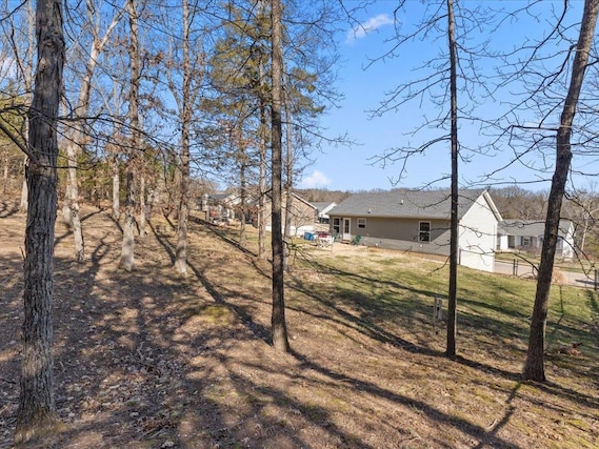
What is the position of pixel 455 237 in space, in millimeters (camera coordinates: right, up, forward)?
(2792, -227, 6617)

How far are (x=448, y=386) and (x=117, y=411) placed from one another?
4351 millimetres

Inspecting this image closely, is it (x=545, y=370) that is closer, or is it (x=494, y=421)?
(x=494, y=421)

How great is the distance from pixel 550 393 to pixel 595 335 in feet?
21.0

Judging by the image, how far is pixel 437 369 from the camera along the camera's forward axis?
6.25 metres

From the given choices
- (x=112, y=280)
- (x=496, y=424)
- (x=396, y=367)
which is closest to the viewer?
(x=496, y=424)

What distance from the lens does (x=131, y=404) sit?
14.2 feet

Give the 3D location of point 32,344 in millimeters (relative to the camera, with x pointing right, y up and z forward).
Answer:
(-2494, -1120, 3533)

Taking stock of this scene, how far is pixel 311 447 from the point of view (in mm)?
3465

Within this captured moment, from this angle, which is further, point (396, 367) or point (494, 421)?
point (396, 367)

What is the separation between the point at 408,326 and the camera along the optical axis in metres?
9.26

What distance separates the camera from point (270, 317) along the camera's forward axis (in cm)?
835

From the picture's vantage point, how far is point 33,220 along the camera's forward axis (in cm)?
344

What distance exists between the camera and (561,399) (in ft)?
17.1

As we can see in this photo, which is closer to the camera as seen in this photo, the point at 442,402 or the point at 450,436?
the point at 450,436

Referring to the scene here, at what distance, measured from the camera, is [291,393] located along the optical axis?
460 centimetres

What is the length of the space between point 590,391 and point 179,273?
9.57 metres

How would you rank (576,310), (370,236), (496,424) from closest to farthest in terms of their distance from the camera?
(496,424)
(576,310)
(370,236)

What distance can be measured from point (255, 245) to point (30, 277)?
617 inches

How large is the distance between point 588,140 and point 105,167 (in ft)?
28.6

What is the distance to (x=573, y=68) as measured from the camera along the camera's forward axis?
5.10 metres

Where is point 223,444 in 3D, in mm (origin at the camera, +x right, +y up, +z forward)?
(-700, -2036, 3465)

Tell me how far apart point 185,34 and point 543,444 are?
1148cm
